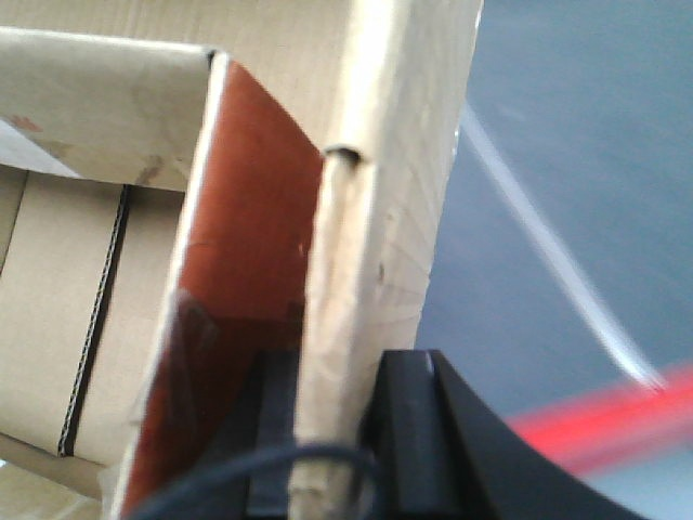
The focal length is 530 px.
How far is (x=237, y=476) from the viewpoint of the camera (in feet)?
0.243

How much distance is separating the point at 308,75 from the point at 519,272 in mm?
448

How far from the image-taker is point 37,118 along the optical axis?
0.188 meters

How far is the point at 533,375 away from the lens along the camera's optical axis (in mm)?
586

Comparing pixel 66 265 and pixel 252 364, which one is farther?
pixel 66 265

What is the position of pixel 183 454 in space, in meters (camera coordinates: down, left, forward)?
(0.045, 0.034, 0.114)

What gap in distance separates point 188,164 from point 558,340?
0.522 m

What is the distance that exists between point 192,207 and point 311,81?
0.642 ft

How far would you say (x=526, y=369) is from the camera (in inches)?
23.18

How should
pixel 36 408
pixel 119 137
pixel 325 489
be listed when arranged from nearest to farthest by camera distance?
1. pixel 325 489
2. pixel 119 137
3. pixel 36 408

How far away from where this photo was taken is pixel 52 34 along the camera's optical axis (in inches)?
5.41

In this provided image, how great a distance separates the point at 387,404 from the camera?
89 millimetres

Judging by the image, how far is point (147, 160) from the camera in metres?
0.215

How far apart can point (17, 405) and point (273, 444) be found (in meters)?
0.274

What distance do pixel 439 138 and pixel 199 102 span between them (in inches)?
2.74

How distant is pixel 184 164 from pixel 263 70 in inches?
4.22

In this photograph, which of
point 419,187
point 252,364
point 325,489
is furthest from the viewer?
point 419,187

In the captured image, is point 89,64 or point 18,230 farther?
point 18,230

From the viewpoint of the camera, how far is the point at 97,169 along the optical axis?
246mm

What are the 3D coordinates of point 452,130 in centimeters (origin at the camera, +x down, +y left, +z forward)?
(-4.1, -3.9, 19.5)

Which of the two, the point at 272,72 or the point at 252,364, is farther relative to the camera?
the point at 272,72

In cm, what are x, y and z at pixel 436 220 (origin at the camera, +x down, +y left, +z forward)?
(-0.9, -3.6, 20.8)

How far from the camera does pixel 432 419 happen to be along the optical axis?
0.086 m
